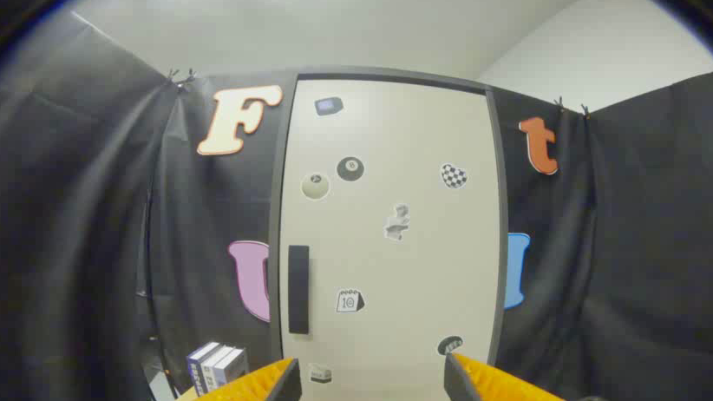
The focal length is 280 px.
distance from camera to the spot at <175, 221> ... 82 cm
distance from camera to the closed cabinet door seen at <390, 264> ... 40 cm
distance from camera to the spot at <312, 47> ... 175 cm
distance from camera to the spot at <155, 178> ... 83 cm
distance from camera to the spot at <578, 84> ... 93 cm
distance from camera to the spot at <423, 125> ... 45 cm
